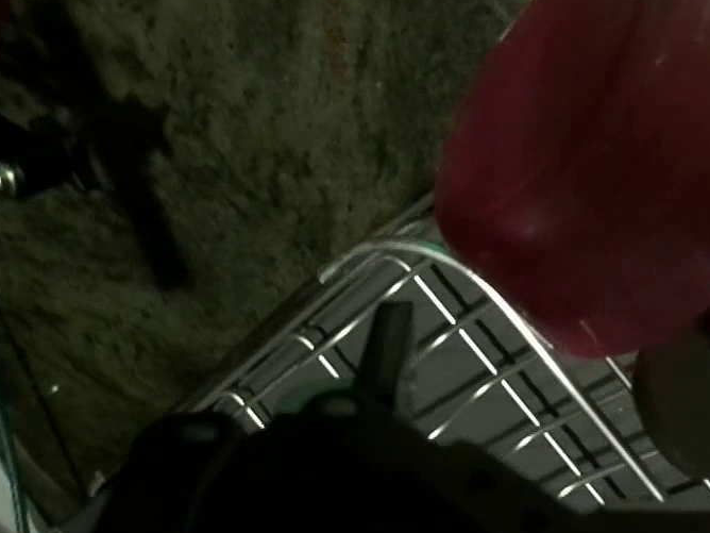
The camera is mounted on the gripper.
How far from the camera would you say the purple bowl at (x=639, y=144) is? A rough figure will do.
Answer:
16 centimetres
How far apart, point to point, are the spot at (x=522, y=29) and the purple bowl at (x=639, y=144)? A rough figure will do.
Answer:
7 centimetres
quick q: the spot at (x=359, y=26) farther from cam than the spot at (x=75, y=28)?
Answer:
no
